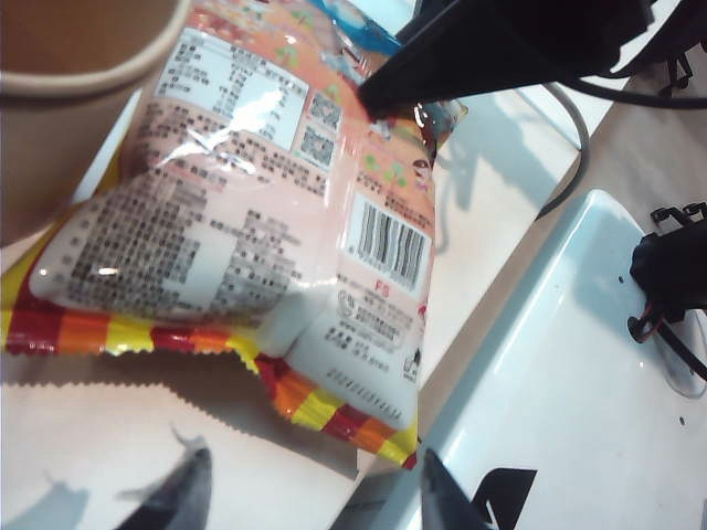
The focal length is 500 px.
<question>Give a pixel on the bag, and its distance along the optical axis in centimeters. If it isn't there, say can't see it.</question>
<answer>[244, 222], 14 centimetres</answer>
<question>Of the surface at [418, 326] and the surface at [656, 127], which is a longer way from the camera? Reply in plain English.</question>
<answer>Of the surface at [418, 326] and the surface at [656, 127], the more remote from the camera is the surface at [656, 127].</answer>
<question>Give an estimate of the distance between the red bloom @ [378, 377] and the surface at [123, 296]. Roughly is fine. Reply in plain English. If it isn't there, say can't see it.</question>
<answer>can't see it</answer>
